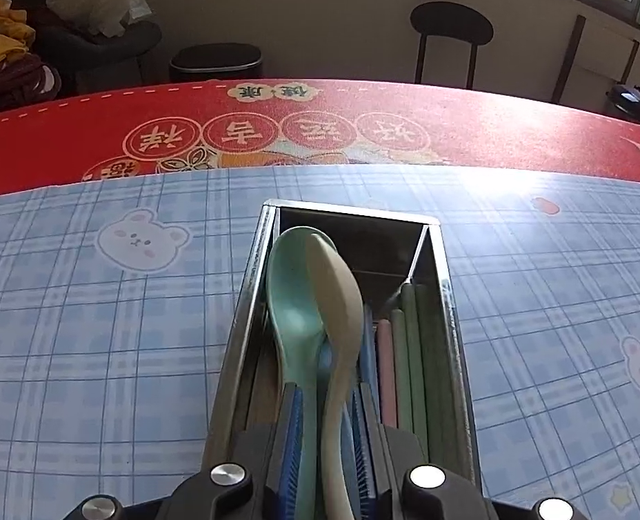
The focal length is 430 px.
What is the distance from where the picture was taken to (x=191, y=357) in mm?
199

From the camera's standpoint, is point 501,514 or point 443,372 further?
point 443,372

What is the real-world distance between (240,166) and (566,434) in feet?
0.954

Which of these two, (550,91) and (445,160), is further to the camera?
(550,91)

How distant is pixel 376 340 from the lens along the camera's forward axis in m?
0.215

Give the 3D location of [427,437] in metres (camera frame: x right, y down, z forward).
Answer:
(0.047, 0.077, 0.169)

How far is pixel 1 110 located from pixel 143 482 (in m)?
0.648

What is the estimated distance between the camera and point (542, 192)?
0.349m

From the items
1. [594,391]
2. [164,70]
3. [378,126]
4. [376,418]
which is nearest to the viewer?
[376,418]

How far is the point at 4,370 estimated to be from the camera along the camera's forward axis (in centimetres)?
17.6

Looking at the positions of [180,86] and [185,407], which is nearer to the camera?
[185,407]

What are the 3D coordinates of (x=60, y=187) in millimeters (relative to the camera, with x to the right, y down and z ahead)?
(-209, -61, 294)

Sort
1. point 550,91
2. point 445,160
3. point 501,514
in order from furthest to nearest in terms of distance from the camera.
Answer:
point 550,91
point 445,160
point 501,514

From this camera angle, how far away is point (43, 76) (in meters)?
0.575

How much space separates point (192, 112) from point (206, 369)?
0.968 feet

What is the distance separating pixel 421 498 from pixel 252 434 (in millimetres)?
44

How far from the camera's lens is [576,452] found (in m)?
0.172

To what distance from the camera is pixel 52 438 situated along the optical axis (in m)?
0.156

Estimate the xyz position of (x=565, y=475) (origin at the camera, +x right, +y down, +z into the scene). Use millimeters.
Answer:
(120, 103, 163)

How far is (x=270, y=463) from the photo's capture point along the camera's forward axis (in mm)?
83

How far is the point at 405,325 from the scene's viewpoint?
0.218 m

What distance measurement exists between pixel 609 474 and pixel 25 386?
0.306 meters

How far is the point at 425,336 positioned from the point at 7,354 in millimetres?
225
